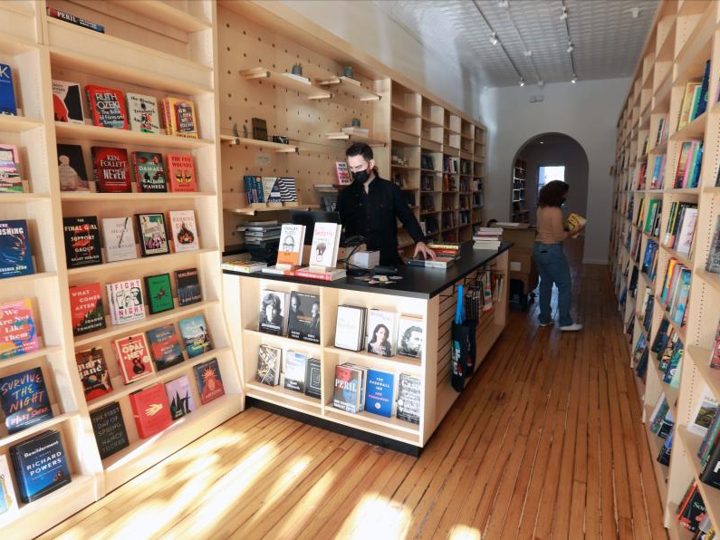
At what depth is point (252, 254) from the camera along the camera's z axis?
11.2 feet

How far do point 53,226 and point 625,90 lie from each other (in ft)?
33.1

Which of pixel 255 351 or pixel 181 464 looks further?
pixel 255 351

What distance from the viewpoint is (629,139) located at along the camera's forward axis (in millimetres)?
5998

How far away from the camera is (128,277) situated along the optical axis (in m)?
2.86

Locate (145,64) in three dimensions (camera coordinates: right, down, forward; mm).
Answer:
(-1181, -1134, 2577)

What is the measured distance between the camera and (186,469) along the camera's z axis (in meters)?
2.67

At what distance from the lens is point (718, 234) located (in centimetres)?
178

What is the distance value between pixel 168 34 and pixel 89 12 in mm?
458

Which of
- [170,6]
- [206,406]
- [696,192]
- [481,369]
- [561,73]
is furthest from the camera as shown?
[561,73]

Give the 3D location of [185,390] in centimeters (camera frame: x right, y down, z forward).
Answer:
(-114, 79, 306)

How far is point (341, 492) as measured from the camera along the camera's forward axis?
7.98 ft

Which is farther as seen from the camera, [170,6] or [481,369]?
[481,369]

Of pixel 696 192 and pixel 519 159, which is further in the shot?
pixel 519 159

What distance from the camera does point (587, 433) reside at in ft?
9.64

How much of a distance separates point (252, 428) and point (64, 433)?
3.53 ft

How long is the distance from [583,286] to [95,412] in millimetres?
7124

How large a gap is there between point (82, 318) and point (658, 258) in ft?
11.5

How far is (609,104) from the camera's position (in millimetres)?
9150

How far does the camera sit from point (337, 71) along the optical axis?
4.72 metres

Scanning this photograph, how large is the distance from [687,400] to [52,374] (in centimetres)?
306

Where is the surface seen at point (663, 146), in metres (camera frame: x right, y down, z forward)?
(2.24, -0.91, 3.24)

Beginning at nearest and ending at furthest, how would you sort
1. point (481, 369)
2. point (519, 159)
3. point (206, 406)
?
point (206, 406) < point (481, 369) < point (519, 159)
